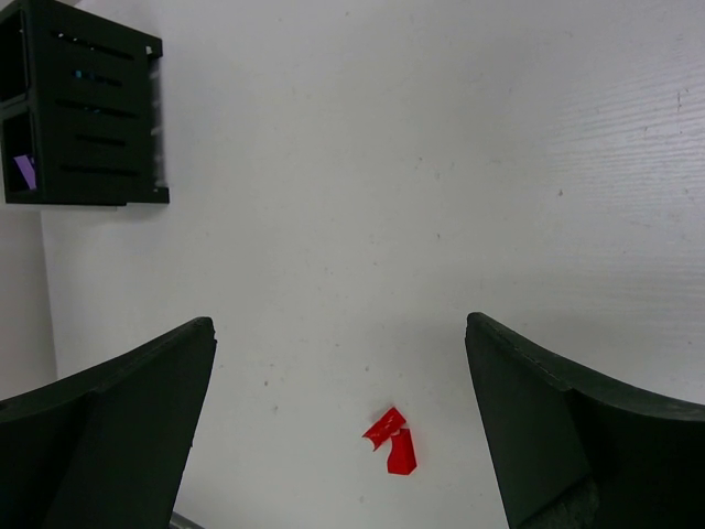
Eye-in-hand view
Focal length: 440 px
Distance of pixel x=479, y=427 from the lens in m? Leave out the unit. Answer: 0.318
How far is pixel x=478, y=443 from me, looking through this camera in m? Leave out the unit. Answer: 0.320
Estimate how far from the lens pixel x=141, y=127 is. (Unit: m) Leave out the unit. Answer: 0.477
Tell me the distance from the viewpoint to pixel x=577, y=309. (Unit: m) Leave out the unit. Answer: 0.273
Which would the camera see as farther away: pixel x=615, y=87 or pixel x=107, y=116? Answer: pixel x=107, y=116
